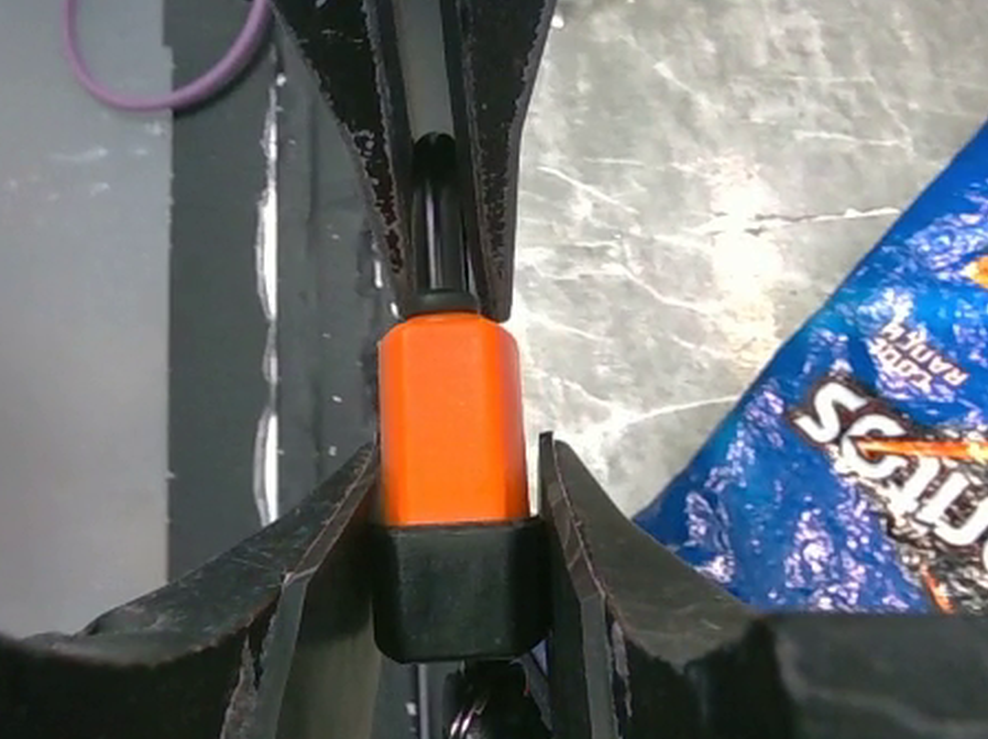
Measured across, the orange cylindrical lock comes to 1.8 cm.
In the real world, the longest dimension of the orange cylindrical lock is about 2.7 cm.
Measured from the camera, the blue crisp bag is 33.1 cm away.
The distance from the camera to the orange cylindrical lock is 11.1 cm.
